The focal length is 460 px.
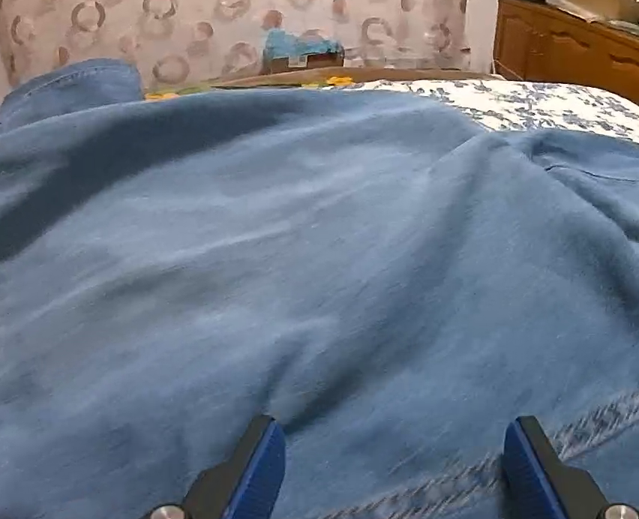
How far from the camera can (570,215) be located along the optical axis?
17.7cm

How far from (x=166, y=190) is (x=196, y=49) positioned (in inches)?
77.54

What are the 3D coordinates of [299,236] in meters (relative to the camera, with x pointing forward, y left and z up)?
(0.187, 0.008, 0.009)

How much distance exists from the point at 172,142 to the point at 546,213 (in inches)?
6.77

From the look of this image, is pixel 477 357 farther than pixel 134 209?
No

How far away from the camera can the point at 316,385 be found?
0.13m

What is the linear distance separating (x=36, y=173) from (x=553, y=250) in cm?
21.8

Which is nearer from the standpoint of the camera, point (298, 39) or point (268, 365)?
point (268, 365)

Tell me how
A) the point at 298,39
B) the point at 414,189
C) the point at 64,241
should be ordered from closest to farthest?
the point at 64,241
the point at 414,189
the point at 298,39

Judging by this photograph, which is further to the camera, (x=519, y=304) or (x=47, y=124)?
(x=47, y=124)

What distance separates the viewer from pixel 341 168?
21.7 centimetres

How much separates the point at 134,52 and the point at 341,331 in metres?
2.08

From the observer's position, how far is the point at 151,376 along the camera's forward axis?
0.450 ft

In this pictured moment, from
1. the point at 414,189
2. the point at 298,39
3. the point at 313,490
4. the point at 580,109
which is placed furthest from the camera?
the point at 298,39

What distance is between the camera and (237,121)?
0.22 m

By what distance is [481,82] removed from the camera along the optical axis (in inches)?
17.40

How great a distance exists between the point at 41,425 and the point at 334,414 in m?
0.10

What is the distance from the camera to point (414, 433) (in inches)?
4.79

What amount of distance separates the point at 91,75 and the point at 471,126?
303 millimetres

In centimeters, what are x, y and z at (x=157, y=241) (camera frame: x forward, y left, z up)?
(17.8, 6.5, 0.8)

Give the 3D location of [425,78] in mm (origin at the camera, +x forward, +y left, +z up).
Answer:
(1362, -317, 584)

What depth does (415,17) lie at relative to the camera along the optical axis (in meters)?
1.93

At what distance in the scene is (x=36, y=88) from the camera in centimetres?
32.2
